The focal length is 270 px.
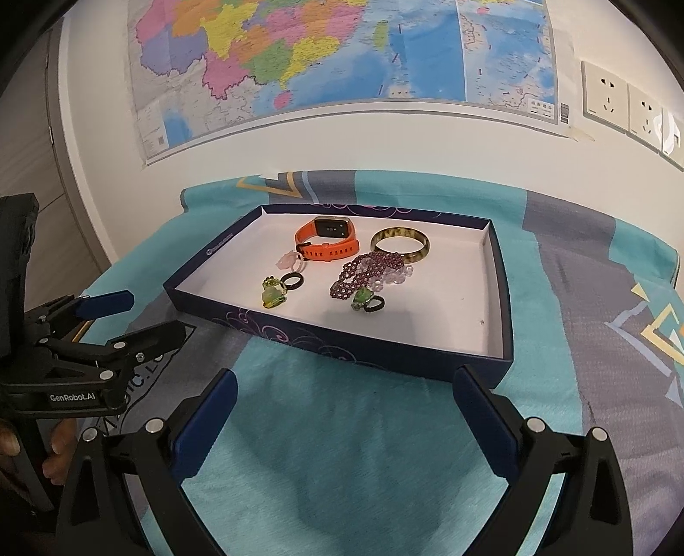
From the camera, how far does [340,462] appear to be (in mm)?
118

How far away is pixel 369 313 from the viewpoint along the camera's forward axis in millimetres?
204

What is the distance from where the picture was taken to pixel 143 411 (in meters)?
0.14

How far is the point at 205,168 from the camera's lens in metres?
0.50

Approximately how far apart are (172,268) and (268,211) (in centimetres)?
15.7

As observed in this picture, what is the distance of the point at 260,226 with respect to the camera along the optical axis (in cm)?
35.1

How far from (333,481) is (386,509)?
0.106ft

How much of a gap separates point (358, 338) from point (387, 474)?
8.0 cm

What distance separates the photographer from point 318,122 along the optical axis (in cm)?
36.3

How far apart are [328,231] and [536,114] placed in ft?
1.07

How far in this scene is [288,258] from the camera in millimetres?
264

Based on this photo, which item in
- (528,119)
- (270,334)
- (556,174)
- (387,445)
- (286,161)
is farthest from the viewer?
(286,161)

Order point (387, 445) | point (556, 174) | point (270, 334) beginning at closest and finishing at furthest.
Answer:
point (387, 445) → point (270, 334) → point (556, 174)

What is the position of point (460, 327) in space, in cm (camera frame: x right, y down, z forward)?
(8.8, 3.6, 18.1)

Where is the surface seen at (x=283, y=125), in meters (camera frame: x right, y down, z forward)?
(-0.097, -0.257, 0.383)

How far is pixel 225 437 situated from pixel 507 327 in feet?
0.63

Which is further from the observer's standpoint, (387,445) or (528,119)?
(528,119)

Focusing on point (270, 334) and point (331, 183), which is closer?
point (270, 334)

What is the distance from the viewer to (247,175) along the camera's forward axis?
46.9 cm

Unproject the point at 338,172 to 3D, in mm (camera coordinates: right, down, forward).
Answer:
(-6, -165, 390)

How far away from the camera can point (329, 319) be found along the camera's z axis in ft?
0.67

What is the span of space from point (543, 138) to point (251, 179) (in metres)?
0.48

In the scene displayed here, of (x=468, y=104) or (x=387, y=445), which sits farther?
(x=468, y=104)
